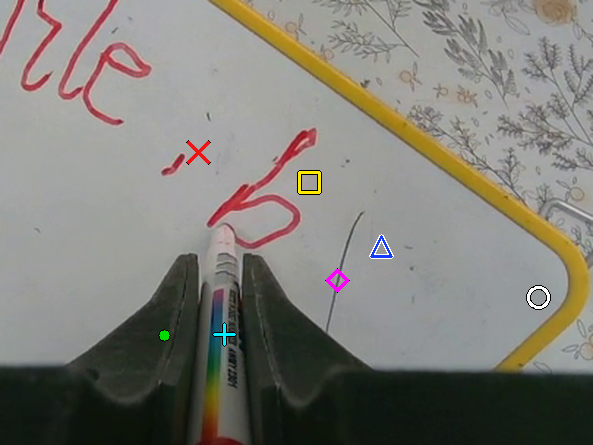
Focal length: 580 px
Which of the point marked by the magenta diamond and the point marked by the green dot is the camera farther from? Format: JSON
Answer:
{"answer": "point marked by the magenta diamond"}
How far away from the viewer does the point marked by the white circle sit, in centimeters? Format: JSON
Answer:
{"answer_cm": 19.1}
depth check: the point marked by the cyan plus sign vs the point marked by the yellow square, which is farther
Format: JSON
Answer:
{"answer": "point marked by the yellow square"}
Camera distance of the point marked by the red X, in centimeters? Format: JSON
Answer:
{"answer_cm": 19.8}
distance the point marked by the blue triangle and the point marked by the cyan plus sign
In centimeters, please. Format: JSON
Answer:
{"answer_cm": 9.5}
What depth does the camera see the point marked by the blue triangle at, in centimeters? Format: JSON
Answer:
{"answer_cm": 19.5}
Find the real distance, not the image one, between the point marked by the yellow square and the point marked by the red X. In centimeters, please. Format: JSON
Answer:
{"answer_cm": 4.0}
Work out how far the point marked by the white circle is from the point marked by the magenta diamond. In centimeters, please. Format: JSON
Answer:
{"answer_cm": 6.3}
